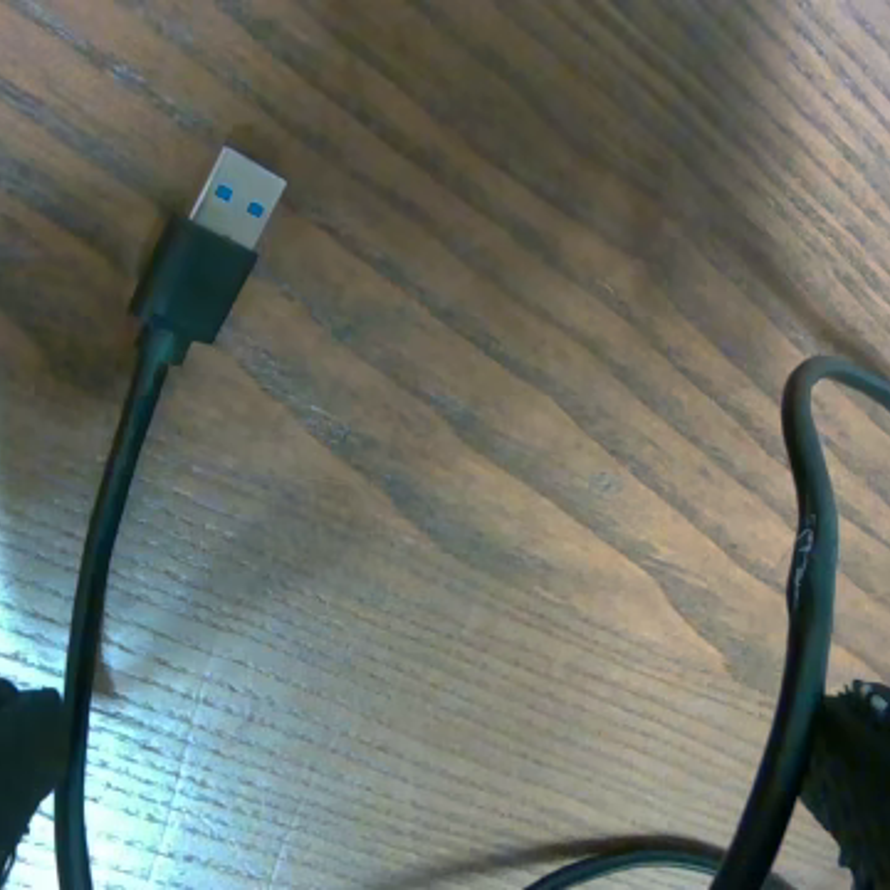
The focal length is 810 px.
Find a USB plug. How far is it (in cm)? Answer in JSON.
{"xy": [201, 260], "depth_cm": 12.8}
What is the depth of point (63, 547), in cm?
13.8
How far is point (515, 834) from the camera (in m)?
0.181
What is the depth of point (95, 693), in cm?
14.4
